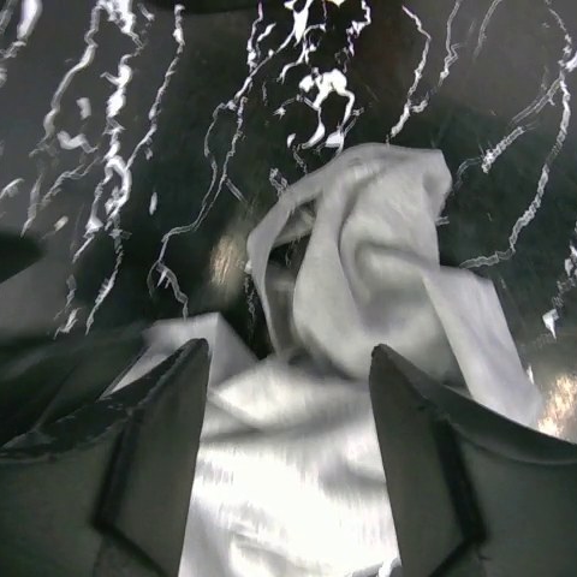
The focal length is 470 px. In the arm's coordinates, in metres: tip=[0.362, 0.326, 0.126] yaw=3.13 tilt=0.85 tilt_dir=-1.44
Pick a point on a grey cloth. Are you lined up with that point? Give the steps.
Grey cloth: at (290, 501)
Going straight down, the gripper lands at: (312, 331)
Gap right in the image: about -0.009 m
Gap up in the image: about -0.078 m
Image right, in the arm's axes = (cos(yaw), sin(yaw)) = (cos(3.13), sin(3.13)) = (-1.000, 0.012)
Image up, in the arm's axes = (-sin(yaw), cos(yaw)) = (-0.012, -1.000)
Move = gap right * image right + gap up * image up = -0.009 * (-1.000, 0.012) + (-0.078) * (-0.012, -1.000) = (0.010, 0.078) m
New position = tip + move = (0.362, 0.326) + (0.010, 0.078) = (0.372, 0.404) m
Distance to move = sqrt(0.010^2 + 0.078^2) = 0.079 m
Lined up (within 0.02 m)? 0.079 >= 0.02, so no
